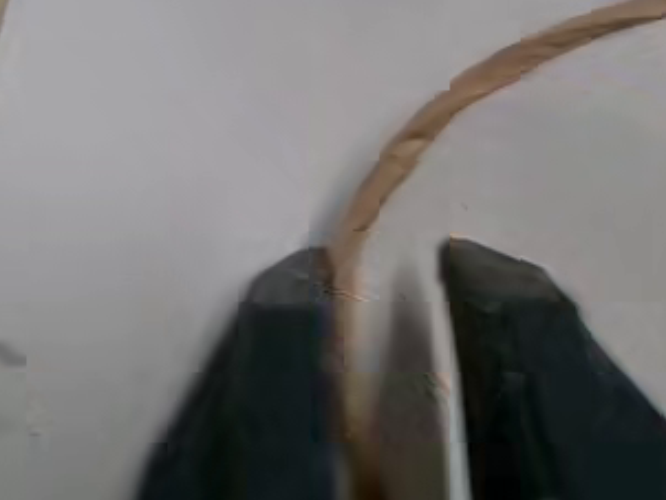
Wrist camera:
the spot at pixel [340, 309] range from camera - 9.9cm
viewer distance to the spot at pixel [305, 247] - 10.7cm
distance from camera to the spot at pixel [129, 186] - 10.0cm
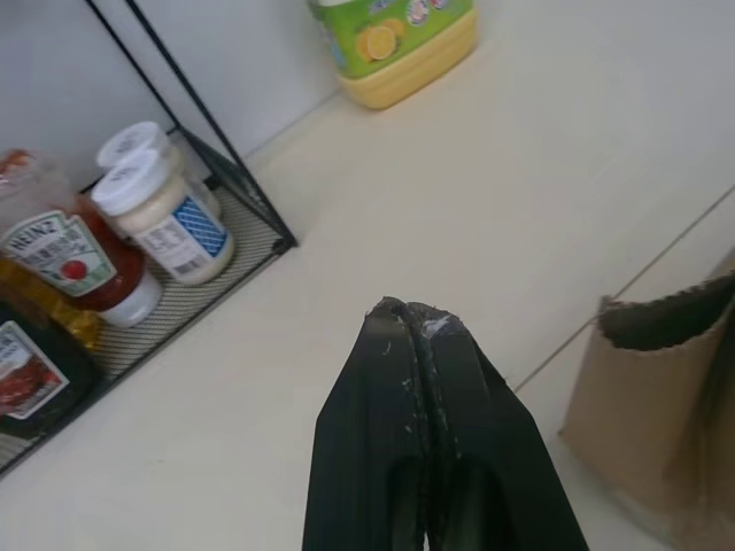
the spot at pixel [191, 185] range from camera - 36.1cm
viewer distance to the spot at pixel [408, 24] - 40.6cm
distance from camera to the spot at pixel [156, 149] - 35.6cm
